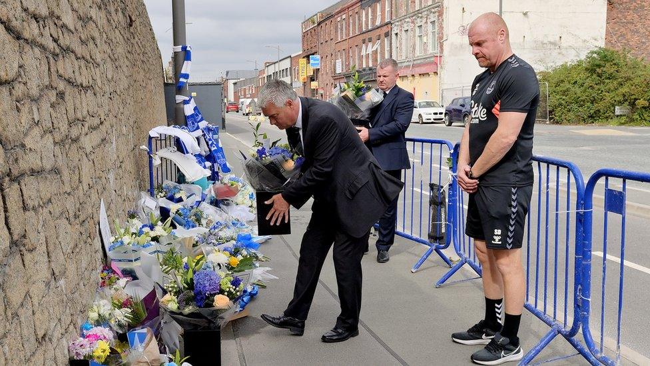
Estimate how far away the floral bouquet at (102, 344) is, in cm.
325.2
